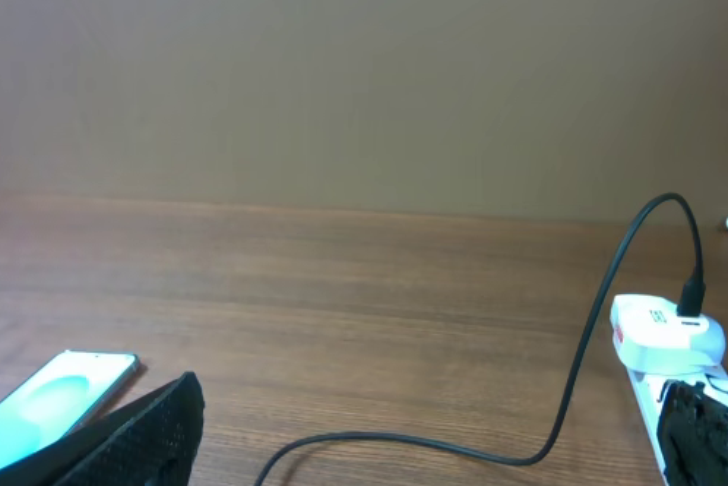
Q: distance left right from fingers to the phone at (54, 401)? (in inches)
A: 10.4 in to the left
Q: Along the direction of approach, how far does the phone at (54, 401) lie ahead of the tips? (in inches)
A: 6.8 in
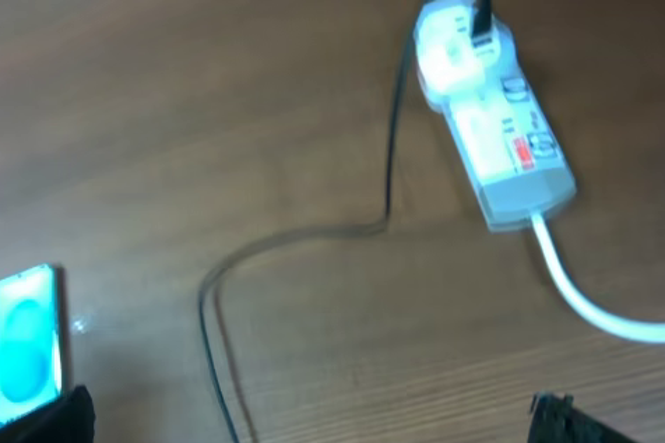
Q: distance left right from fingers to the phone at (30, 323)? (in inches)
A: 10.1 in to the left
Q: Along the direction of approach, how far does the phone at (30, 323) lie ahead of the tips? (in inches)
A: 10.5 in
